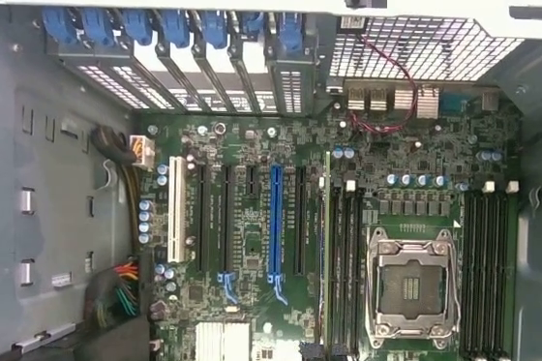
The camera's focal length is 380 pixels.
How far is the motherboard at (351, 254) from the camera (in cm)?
32.2
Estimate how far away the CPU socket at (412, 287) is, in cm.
32.2
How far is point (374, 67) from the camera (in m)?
0.266
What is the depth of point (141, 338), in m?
0.287
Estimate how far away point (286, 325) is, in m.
0.324
